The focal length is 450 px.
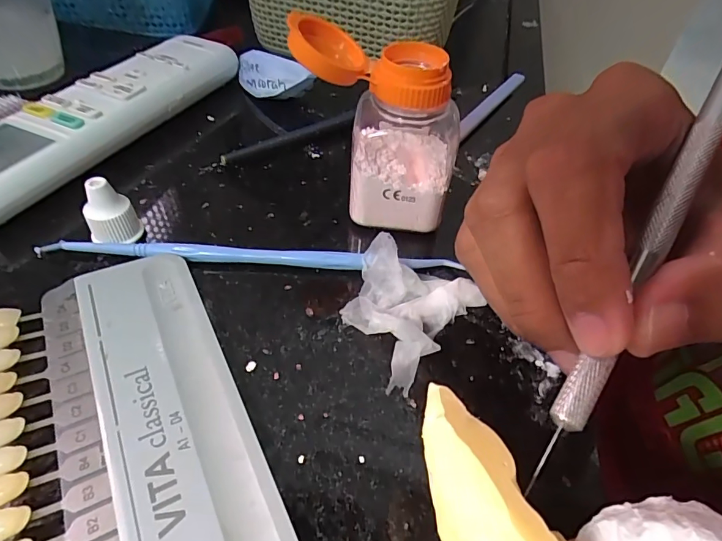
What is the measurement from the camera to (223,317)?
0.536 feet

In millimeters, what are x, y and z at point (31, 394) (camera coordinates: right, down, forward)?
(-99, 37, 133)

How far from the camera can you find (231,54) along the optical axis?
28.4cm

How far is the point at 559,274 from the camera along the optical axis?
10.6cm

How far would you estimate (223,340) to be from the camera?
0.156 m

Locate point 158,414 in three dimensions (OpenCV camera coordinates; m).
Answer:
(-0.059, 0.042, 0.130)

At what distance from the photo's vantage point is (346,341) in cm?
15.9

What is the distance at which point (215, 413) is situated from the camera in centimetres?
13.2

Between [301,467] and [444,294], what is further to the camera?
[444,294]

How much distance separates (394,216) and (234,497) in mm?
121

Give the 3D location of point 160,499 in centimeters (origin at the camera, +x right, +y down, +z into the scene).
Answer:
(-5.2, 5.9, 11.5)

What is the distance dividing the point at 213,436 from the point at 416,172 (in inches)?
5.43

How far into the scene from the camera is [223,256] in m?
0.179

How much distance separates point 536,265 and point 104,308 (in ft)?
0.459

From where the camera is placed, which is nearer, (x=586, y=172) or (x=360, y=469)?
(x=586, y=172)

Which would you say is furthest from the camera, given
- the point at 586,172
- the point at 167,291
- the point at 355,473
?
the point at 167,291

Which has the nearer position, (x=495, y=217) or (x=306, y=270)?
(x=495, y=217)

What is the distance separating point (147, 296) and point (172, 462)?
0.063m

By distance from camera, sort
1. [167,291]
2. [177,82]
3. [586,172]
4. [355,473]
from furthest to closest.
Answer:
[177,82]
[167,291]
[355,473]
[586,172]

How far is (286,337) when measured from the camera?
15.9 centimetres

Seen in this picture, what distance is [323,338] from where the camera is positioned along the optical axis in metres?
0.159

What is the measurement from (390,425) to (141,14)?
398mm
